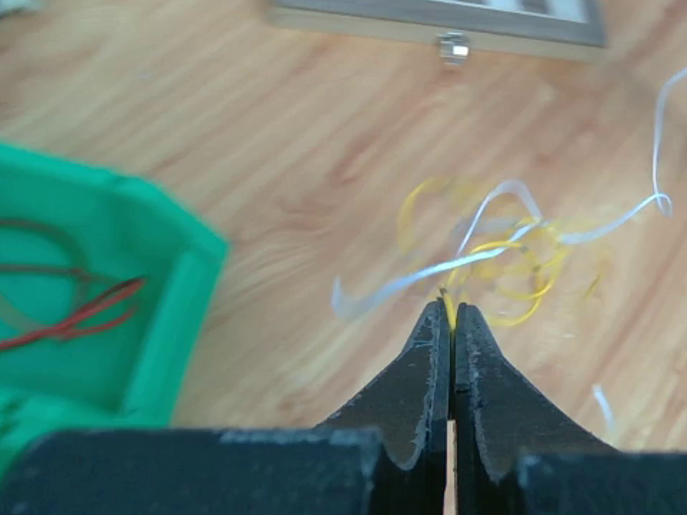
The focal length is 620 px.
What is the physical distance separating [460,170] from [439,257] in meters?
0.076

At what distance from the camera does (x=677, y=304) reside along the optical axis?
1.502 feet

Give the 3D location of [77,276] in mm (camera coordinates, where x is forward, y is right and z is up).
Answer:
(385, -148, -10)

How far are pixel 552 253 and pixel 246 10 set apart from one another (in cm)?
29.3

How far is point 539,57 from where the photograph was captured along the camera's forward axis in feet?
1.703

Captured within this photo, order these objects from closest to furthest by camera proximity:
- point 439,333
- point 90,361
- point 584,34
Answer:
point 439,333, point 90,361, point 584,34

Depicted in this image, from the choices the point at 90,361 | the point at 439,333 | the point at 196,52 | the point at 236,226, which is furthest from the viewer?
the point at 196,52

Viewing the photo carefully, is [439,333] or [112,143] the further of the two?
[112,143]

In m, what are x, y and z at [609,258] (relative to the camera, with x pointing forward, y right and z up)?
(0.461, 0.210, -0.001)

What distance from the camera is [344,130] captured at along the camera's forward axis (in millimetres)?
457

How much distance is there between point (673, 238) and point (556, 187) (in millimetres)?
114

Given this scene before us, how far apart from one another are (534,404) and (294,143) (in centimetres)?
37.9

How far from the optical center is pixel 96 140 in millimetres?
420

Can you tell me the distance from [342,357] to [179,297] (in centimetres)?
10.7

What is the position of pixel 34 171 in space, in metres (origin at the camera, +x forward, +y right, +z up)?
(0.330, -0.147, 0.042)

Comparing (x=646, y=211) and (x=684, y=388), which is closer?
(x=684, y=388)

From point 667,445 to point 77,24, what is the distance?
0.504m

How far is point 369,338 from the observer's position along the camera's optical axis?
15.98 inches

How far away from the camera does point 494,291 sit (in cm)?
43.3

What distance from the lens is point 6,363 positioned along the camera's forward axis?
36.3 cm

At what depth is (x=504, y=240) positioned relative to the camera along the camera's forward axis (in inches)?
17.68

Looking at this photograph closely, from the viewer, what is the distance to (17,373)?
36.2 centimetres

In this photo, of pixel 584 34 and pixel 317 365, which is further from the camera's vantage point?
pixel 584 34
